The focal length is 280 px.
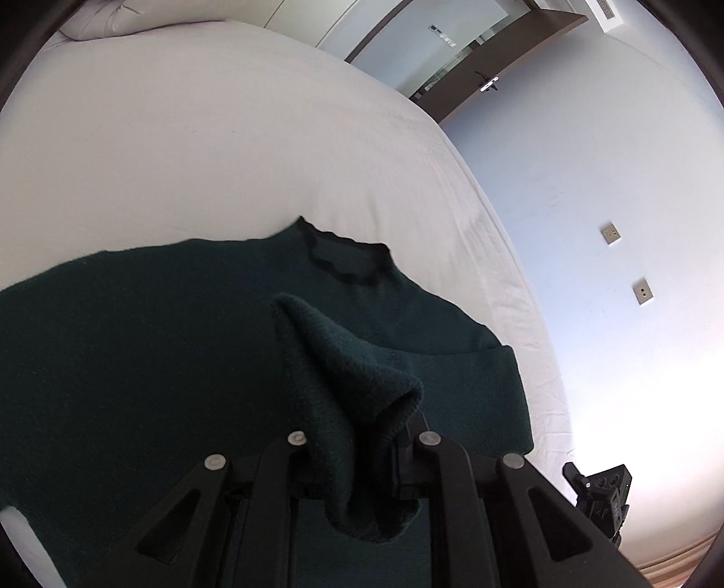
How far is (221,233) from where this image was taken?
23.2cm

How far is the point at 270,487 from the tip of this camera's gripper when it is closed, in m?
0.077

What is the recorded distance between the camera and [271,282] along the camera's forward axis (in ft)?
0.743

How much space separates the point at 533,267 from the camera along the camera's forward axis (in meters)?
1.329

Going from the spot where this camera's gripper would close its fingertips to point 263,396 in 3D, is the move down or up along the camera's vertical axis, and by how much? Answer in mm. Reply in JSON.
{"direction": "down", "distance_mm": 26}

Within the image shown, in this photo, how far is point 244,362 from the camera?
18.1cm

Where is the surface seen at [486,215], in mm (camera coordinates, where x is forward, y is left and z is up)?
(732, -369, 281)

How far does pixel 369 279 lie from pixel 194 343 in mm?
188

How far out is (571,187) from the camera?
1107 mm

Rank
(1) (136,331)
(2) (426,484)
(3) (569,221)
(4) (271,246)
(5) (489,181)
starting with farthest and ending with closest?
(5) (489,181), (3) (569,221), (4) (271,246), (1) (136,331), (2) (426,484)

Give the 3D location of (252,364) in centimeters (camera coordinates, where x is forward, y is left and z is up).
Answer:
(18.4, 7.9, -3.9)

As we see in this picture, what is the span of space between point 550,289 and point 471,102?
1567mm

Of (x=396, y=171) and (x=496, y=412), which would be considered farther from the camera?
(x=396, y=171)

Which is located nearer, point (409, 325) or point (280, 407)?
point (280, 407)

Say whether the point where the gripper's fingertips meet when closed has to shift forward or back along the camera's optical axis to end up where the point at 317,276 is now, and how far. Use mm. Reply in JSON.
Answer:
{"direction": "forward", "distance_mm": 130}

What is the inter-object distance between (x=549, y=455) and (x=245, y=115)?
0.821 metres

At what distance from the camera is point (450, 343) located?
1.072ft

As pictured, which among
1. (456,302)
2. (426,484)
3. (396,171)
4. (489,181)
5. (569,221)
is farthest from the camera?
(489,181)

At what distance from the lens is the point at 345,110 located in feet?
1.770

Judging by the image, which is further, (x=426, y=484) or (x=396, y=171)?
(x=396, y=171)

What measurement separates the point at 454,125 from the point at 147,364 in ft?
7.858

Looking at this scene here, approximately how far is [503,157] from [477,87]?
618mm

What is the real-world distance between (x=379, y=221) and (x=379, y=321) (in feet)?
0.584

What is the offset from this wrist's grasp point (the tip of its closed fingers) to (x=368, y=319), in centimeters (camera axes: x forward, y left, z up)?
(14.0, -0.6, 2.5)

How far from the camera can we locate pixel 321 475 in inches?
2.85

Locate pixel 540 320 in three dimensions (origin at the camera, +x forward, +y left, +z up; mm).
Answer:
(601, -451, -27)

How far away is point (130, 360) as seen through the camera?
0.433 feet
